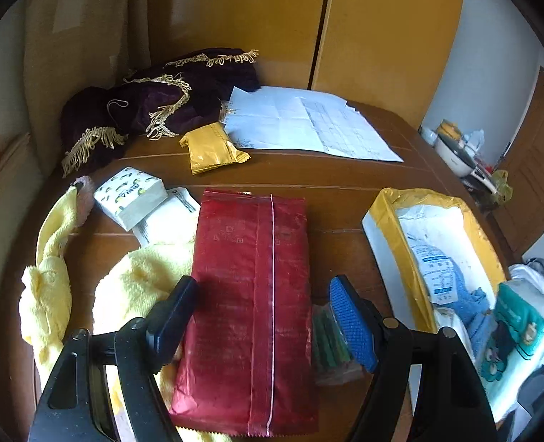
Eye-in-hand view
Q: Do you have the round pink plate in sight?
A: Nope
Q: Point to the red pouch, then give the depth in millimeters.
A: (253, 301), 120 millimetres
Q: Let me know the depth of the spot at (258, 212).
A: 160 millimetres
